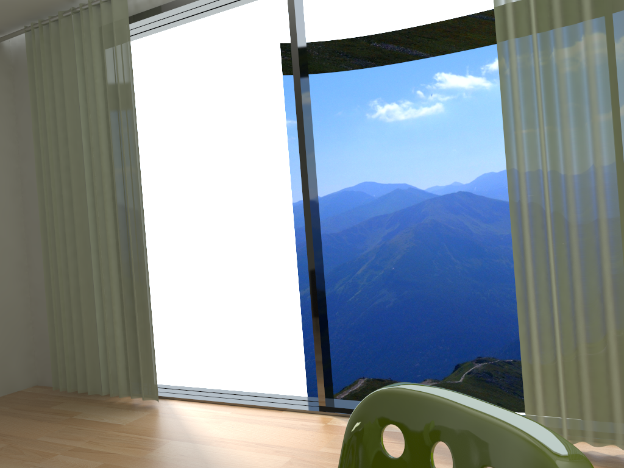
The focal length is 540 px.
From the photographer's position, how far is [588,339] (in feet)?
7.24

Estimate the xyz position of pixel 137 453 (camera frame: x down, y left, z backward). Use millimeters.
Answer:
(1055, 840, -2601)

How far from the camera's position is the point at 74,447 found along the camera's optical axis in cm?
274

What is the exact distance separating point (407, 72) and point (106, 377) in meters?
7.05

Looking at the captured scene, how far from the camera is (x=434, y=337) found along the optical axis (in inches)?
349

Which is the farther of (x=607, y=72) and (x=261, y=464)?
(x=261, y=464)

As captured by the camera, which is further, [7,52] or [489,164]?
[489,164]

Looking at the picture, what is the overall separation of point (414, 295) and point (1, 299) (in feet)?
21.1

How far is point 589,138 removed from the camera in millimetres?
2212

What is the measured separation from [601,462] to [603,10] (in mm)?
1790

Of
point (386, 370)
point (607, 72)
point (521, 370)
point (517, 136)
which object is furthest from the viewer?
point (386, 370)

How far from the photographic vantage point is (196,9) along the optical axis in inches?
132

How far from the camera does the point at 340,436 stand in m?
2.61

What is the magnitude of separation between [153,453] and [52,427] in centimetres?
88

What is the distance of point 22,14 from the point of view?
370cm

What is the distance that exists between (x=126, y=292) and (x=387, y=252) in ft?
20.1

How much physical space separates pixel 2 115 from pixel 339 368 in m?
6.66

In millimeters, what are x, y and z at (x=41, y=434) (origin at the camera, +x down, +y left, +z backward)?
(1104, 1486, -2972)

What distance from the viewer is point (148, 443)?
2.71m

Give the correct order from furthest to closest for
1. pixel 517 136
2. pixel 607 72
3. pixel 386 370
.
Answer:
1. pixel 386 370
2. pixel 517 136
3. pixel 607 72

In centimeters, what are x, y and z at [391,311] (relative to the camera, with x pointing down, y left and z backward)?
(129, -133, -906)

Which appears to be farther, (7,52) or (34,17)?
(7,52)

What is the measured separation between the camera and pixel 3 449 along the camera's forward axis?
279 cm
